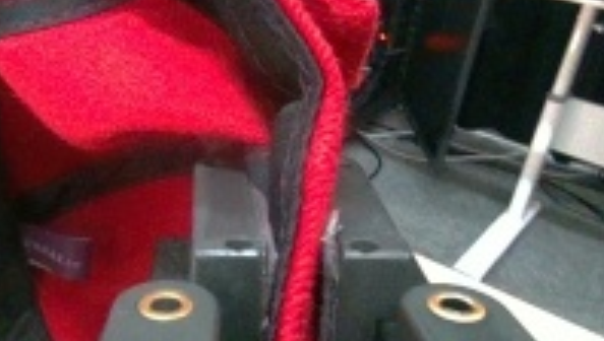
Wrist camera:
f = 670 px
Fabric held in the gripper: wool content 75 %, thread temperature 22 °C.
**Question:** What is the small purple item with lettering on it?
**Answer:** A fabric label

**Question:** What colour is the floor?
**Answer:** The floor is grey.

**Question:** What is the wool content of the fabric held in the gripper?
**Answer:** The wool content of the fabric is 75 %.

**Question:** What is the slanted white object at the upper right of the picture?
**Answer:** It is a white leg or support, probably of a piece of furniture.

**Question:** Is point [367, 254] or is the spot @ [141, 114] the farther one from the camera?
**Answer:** the spot @ [141, 114]

